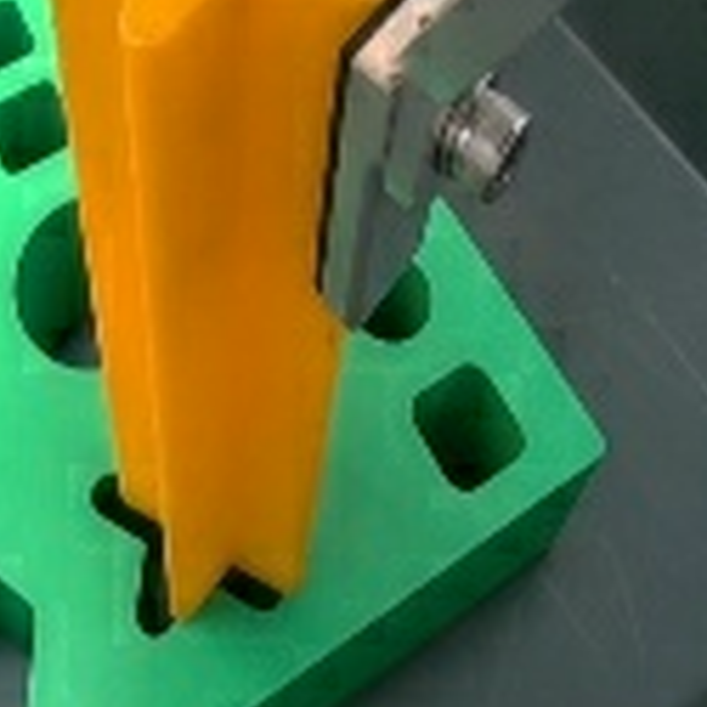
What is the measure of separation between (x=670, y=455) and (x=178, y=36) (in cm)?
25.6

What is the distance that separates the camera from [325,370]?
15.9 cm

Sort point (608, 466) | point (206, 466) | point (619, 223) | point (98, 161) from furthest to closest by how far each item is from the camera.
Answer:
point (619, 223) → point (608, 466) → point (206, 466) → point (98, 161)

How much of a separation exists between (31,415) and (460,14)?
17.6 cm

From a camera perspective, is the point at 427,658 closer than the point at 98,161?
No

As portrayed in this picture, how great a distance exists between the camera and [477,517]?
245 mm

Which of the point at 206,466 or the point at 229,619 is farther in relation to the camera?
the point at 229,619

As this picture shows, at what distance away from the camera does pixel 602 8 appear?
15.19 inches

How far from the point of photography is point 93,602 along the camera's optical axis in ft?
0.718

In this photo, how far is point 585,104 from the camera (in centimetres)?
38.6

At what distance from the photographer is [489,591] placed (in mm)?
282

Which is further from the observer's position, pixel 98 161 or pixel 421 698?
pixel 421 698

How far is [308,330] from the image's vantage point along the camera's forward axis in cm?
15.0

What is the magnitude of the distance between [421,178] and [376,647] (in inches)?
6.10

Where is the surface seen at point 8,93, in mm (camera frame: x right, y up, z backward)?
(-118, 67, -287)

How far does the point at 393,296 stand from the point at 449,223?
0.025 metres

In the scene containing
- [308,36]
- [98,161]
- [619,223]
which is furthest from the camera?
[619,223]

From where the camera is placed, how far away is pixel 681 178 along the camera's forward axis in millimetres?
374

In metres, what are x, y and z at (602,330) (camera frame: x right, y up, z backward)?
(0.087, 0.006, -0.338)

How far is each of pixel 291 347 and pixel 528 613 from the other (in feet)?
0.525

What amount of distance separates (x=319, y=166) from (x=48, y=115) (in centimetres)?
20.8

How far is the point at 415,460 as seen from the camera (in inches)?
9.83

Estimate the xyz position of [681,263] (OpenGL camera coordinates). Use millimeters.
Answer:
(120, 26, -356)
